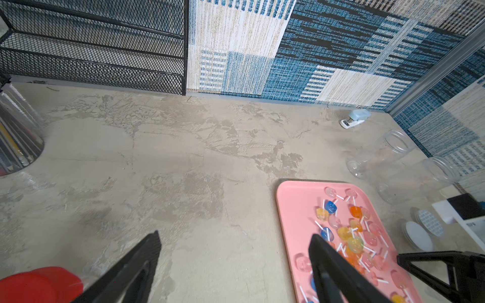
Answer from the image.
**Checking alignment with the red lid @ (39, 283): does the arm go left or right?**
left

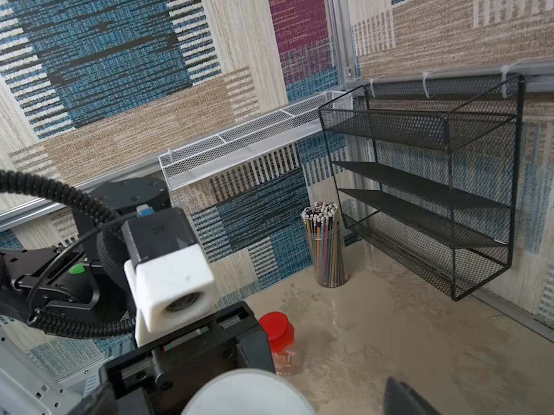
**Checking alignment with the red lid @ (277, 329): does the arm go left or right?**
right

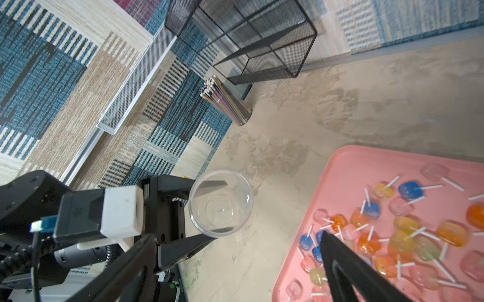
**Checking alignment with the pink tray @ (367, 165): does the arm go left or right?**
right

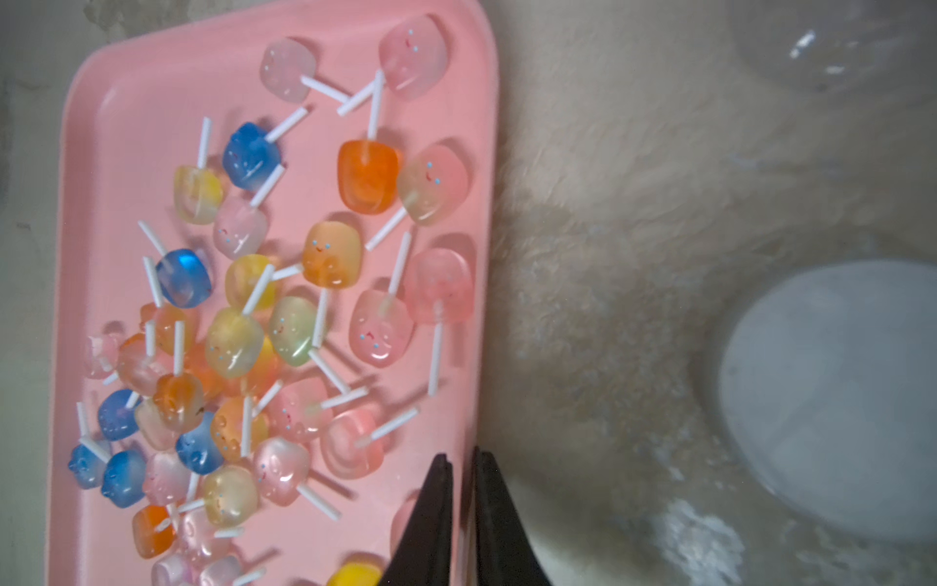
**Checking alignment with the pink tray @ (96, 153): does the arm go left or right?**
left

